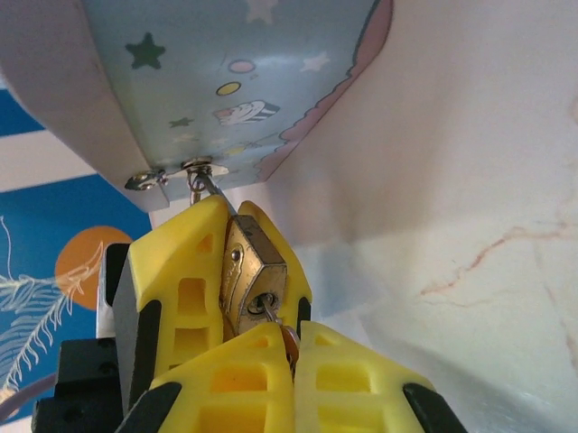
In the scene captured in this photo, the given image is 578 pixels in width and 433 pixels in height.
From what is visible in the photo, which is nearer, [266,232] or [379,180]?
[379,180]

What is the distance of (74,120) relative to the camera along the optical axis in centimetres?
8.1

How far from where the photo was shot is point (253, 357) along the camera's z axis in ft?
0.239

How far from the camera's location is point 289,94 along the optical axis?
0.309 ft

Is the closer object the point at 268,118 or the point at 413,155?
the point at 413,155

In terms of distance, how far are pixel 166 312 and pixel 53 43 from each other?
0.072m

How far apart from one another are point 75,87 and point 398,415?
8.3 cm

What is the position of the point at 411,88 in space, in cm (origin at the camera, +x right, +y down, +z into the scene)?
(2.6, -2.7, 7.4)

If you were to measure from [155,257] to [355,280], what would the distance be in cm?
6.8

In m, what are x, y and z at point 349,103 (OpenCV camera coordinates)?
(0.018, -0.032, 0.101)

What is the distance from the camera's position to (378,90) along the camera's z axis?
0.086m

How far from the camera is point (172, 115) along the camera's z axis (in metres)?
0.091

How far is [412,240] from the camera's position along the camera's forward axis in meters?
0.087

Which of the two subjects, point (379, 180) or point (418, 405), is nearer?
point (418, 405)

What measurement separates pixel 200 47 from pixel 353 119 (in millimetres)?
49

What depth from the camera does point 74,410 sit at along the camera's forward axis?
123 millimetres

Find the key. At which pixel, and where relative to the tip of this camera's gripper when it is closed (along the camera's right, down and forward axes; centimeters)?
(270, 309), offset (-0.6, -0.6, 1.2)

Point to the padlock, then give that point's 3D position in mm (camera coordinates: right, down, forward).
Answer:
[249, 270], at (-11, 15, 100)

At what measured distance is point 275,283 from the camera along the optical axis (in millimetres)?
102
